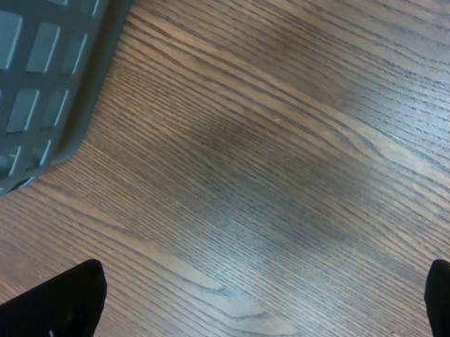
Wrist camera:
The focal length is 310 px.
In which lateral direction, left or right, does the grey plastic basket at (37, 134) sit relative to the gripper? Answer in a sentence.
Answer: From the hand's current position, the grey plastic basket at (37, 134) is to the left.
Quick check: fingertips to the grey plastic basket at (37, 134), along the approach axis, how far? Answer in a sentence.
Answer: The approach-axis offset between the TCP and the grey plastic basket at (37, 134) is 0.107 meters.
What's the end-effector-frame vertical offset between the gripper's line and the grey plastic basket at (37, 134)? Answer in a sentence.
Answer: The TCP, moving up or down in the tool frame to center on the grey plastic basket at (37, 134), needs to go 0.009 meters up.
